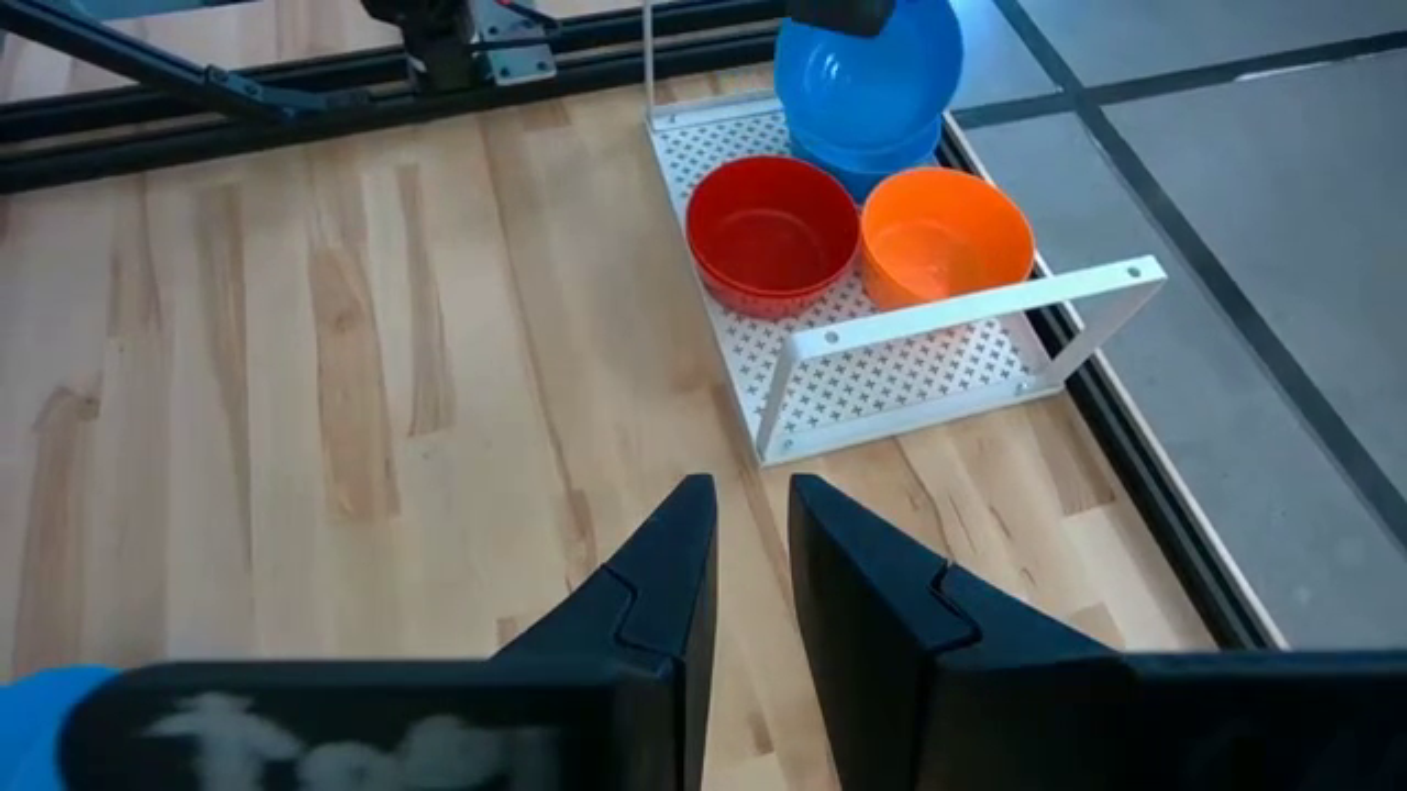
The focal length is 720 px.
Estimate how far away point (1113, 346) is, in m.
1.527
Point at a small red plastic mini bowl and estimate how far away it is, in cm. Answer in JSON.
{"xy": [770, 218], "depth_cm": 53.6}
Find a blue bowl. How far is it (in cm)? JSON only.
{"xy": [867, 88], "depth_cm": 52.6}
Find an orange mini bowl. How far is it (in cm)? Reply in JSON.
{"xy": [946, 231], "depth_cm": 53.3}
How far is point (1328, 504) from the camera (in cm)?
138.6
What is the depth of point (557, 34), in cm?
60.4
